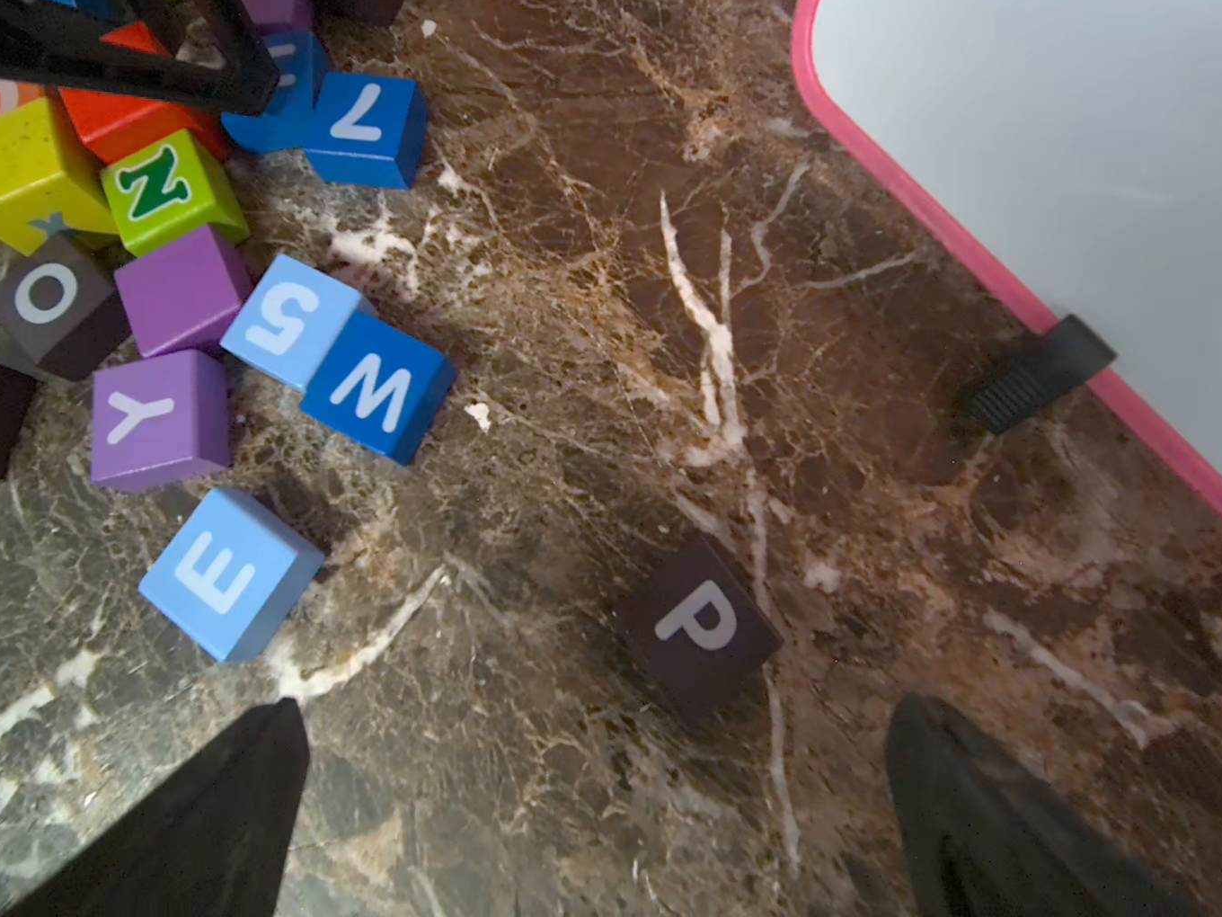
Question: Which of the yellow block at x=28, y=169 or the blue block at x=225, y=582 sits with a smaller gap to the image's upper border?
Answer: The yellow block.

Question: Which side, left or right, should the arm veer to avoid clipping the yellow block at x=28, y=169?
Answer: Right.

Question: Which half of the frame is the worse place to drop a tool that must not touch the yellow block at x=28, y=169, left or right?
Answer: Left.

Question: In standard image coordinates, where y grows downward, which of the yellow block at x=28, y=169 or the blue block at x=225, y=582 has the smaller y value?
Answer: The yellow block.

